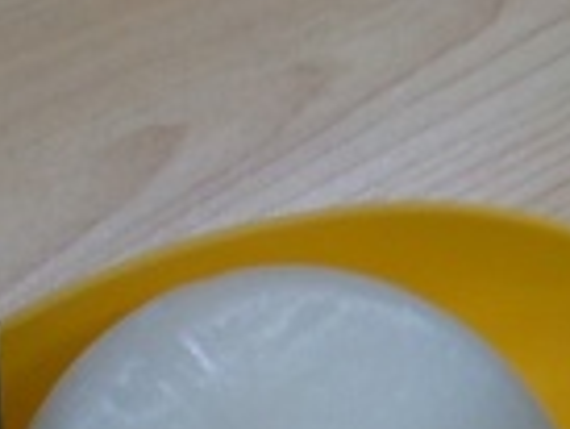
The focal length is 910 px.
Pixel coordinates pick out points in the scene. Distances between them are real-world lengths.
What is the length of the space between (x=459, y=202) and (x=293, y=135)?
3.6cm

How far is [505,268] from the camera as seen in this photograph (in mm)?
110

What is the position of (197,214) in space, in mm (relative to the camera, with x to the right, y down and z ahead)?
(-17, 0, 176)

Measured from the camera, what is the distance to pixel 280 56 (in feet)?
0.649

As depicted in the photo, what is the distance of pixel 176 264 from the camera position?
0.340ft

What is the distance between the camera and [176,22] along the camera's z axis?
0.198 m

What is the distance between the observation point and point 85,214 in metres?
0.173

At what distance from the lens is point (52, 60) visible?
7.41 inches

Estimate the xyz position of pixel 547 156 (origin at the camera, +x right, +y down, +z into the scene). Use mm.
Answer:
(54, -11, 196)

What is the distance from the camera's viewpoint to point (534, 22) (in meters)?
0.213

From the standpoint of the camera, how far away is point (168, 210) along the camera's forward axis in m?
0.176

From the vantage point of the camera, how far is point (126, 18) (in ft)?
0.644

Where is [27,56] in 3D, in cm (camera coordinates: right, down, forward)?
(-5.4, -3.2, 18.8)

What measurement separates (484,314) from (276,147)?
8.8cm
